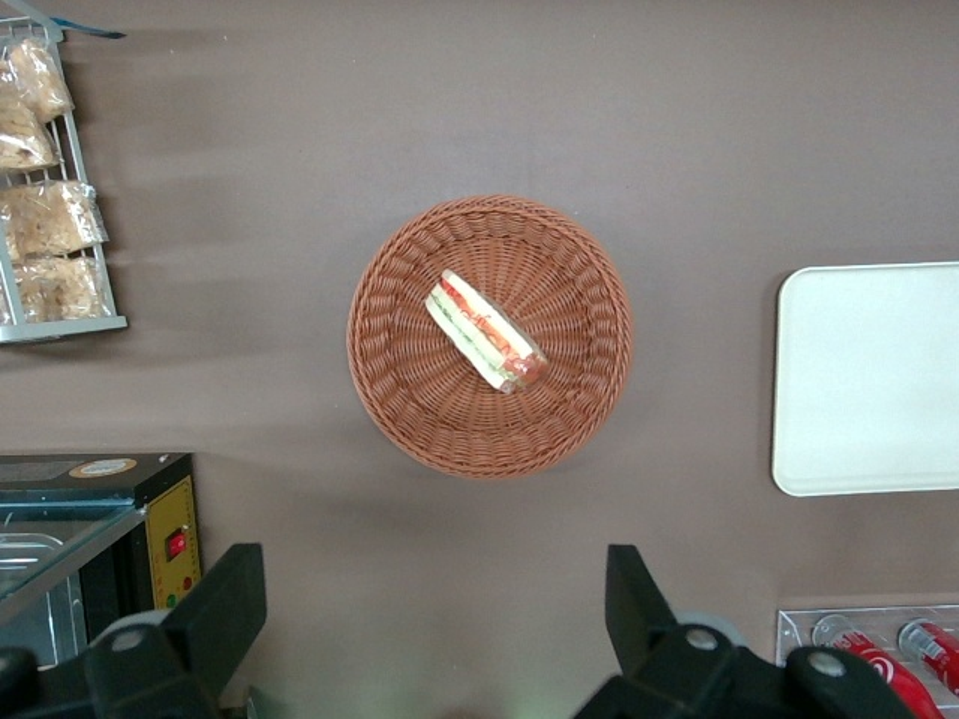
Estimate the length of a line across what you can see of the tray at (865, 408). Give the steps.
Actual size ≈ 25.3 cm
Opposite edges: (865, 265), (865, 492)
Size in the image = 492 - 265 = 227 px
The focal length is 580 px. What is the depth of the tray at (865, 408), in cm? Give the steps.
Distance = focal length * actual size / size in the image = 580 * 25.3 / 227 = 64.6 cm
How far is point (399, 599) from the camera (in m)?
0.665
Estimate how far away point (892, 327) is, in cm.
62.5
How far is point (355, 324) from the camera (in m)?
0.554
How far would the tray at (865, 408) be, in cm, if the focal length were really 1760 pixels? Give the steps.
Distance = focal length * actual size / size in the image = 1760 * 25.3 / 227 = 196.2 cm
